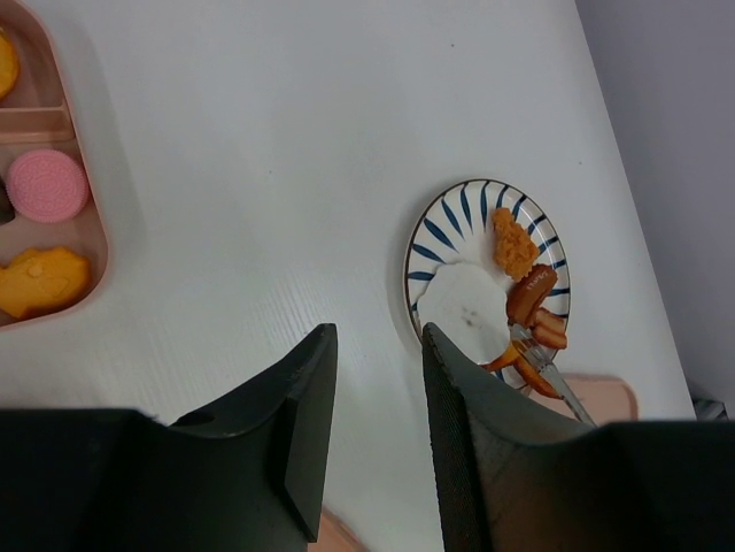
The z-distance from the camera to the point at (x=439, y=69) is 44 centimetres.
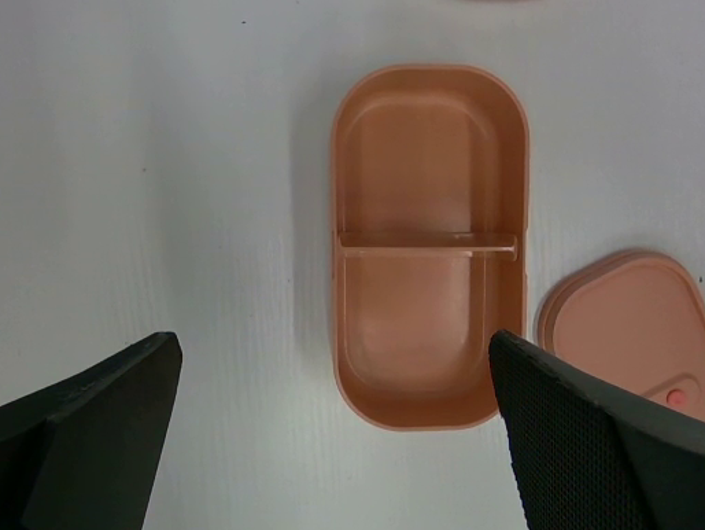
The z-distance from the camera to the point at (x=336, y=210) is 31 centimetres.
